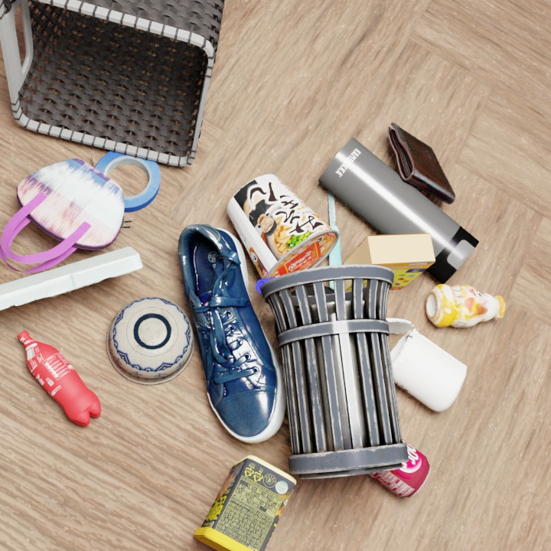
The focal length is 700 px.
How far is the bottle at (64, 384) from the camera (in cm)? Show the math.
Endpoints: (20, 332), (91, 418)
Physical size ≈ 13.8 cm
Size in the image = √((91 − 20)² + (418 − 332)²) = 112 px
Distance from the camera = focal length × physical size ÷ size in the image = 700 × 13.8 ÷ 112 = 86.2 cm
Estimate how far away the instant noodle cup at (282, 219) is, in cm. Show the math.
Endpoints: (237, 190), (318, 264)
Physical size ≈ 15.1 cm
Size in the image = √((318 − 237)² + (264 − 190)²) = 110 px
Distance from the camera = focal length × physical size ÷ size in the image = 700 × 15.1 ÷ 110 = 96.1 cm
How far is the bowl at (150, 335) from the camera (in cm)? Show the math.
Endpoints: (106, 340), (194, 340)
Physical size ≈ 11.3 cm
Size in the image = 194 − 106 = 88 px
Distance from the camera = focal length × physical size ÷ size in the image = 700 × 11.3 ÷ 88 = 89.9 cm
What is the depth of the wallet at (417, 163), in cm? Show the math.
Endpoints: (391, 123), (451, 203)
Physical size ≈ 15.0 cm
Size in the image = √((451 − 391)² + (203 − 123)²) = 100 px
Distance from the camera = focal length × physical size ÷ size in the image = 700 × 15.0 ÷ 100 = 105.0 cm
